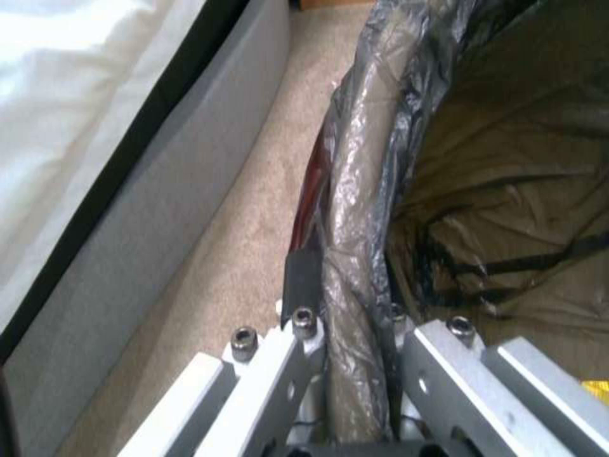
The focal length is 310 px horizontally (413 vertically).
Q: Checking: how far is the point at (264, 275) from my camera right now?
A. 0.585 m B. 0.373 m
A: A. 0.585 m
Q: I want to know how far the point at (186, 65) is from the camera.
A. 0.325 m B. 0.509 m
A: B. 0.509 m
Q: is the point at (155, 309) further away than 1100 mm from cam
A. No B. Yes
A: A. No
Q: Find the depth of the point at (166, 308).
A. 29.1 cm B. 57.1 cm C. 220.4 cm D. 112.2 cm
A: B. 57.1 cm
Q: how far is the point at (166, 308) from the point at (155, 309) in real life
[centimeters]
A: 2.0 cm.
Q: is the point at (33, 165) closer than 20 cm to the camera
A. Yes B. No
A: B. No
